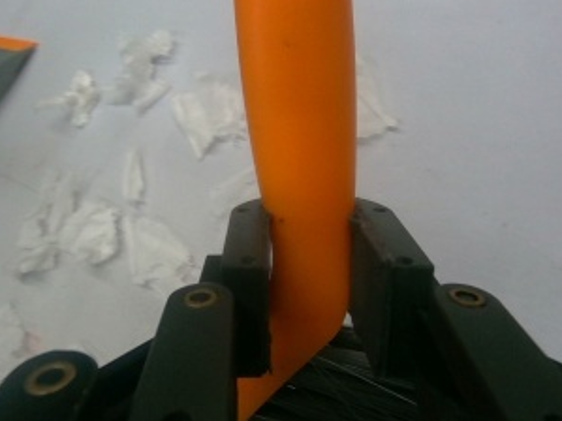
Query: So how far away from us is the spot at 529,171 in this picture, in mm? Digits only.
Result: 179
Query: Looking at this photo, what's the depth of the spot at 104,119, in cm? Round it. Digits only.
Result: 31
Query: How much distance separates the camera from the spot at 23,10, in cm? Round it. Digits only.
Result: 42
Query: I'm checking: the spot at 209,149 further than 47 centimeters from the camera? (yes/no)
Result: no
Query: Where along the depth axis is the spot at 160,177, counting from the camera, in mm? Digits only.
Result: 264
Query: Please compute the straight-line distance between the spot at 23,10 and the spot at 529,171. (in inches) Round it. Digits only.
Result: 19
